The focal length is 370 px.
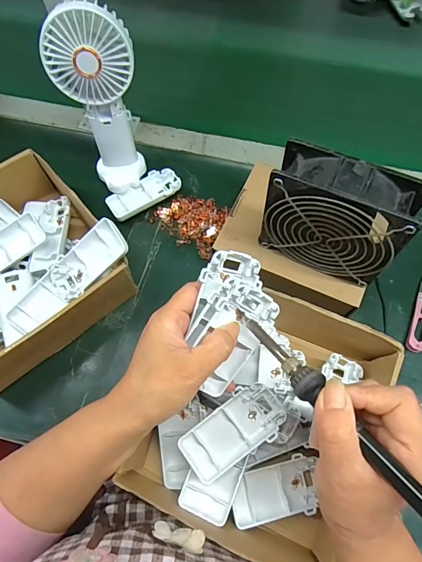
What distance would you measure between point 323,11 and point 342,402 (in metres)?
0.708

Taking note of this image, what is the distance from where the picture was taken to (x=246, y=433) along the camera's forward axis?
32.7cm

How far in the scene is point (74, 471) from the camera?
0.912 ft

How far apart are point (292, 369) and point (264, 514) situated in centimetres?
17.0

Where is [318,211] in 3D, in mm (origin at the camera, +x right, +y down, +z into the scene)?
(89, -57, 317)

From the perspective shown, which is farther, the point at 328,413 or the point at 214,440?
the point at 214,440

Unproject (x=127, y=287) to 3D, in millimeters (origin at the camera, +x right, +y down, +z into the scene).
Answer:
(-94, 8, 417)

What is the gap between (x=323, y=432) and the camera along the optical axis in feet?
0.736

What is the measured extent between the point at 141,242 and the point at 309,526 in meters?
0.352

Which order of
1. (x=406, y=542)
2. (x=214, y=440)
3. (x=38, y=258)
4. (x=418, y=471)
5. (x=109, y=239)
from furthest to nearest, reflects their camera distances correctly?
1. (x=38, y=258)
2. (x=109, y=239)
3. (x=214, y=440)
4. (x=406, y=542)
5. (x=418, y=471)

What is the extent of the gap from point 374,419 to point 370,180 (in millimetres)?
175

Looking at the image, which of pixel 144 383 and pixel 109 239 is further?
pixel 109 239

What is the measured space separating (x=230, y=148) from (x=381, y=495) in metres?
0.431

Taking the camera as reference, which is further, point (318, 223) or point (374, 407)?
point (318, 223)

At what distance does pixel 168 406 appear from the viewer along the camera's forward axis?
27.2cm

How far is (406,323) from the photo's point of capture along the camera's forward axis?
42.6cm

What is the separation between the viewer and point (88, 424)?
0.927 ft

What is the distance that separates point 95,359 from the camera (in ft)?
1.361

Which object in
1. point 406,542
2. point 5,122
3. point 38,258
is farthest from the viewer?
point 5,122

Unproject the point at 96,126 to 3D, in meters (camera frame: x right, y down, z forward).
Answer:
(-0.133, -0.179, 0.437)

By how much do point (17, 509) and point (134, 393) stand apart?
0.131m

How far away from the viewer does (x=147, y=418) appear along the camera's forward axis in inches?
10.71

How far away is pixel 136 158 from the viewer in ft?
1.587
